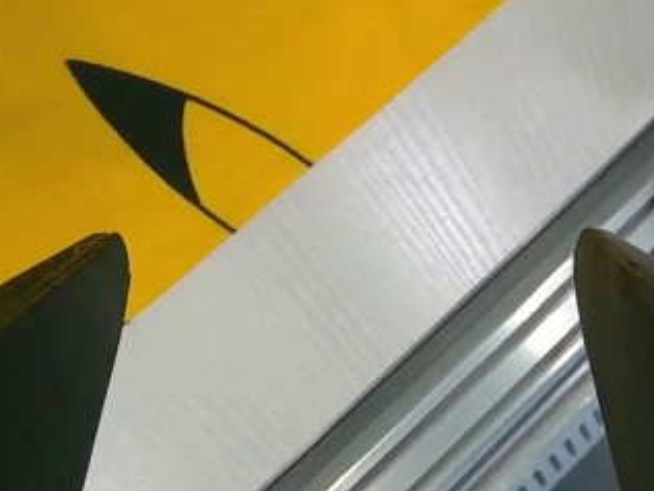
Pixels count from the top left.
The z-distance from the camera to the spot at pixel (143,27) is 0.213 m.
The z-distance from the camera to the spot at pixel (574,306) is 0.380 m.
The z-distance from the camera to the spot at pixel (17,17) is 0.195 m.
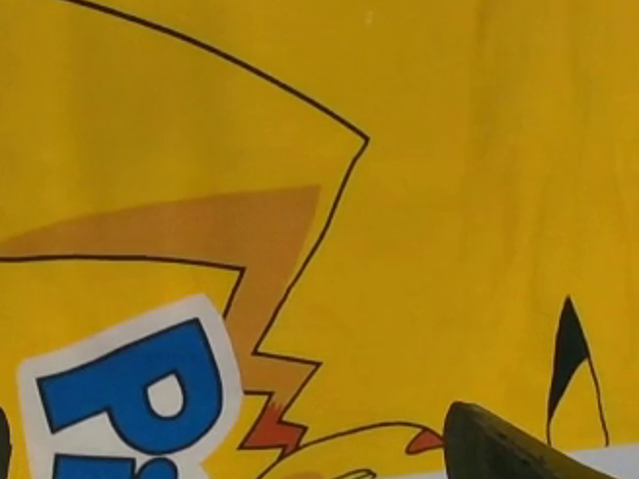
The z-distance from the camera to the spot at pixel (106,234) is 0.256 m.
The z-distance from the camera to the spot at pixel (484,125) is 0.311 m.
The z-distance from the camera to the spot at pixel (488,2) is 0.300 m.
